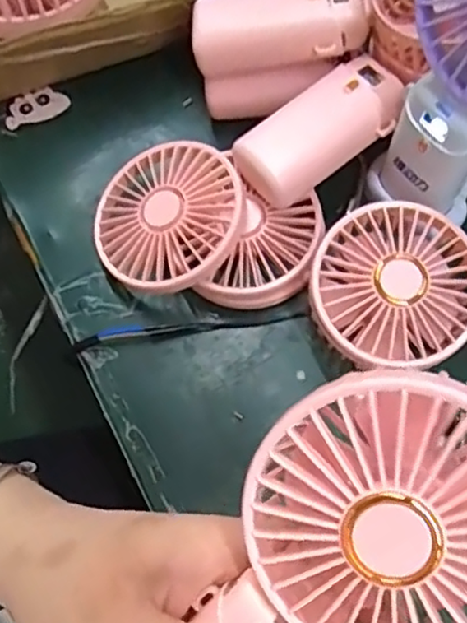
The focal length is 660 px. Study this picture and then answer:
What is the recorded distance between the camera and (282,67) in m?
0.380

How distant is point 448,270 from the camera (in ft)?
1.112

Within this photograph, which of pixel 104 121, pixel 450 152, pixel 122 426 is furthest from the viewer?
pixel 104 121

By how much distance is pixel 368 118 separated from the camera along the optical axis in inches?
13.97

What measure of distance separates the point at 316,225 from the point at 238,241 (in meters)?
0.047

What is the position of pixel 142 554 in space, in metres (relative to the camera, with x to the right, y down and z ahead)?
(-0.031, 0.083, 0.218)

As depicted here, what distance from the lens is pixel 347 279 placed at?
0.334m

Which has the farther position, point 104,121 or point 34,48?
point 104,121

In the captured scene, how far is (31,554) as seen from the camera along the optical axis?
232 millimetres

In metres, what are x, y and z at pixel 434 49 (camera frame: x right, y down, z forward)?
(0.088, -0.113, 0.294)

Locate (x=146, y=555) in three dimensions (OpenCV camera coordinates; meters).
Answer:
(-0.029, 0.083, 0.217)

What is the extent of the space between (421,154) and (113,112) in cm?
20.1

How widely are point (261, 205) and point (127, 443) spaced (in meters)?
0.151

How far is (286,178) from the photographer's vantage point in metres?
0.357

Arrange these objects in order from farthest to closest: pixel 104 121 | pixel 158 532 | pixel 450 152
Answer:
pixel 104 121
pixel 450 152
pixel 158 532

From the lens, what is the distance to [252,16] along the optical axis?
374 millimetres

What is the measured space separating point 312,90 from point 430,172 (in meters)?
0.080

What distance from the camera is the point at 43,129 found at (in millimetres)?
430

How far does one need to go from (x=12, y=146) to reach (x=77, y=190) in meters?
0.057

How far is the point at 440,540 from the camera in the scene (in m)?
0.170

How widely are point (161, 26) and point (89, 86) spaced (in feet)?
0.204

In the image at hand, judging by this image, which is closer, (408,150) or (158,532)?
(158,532)
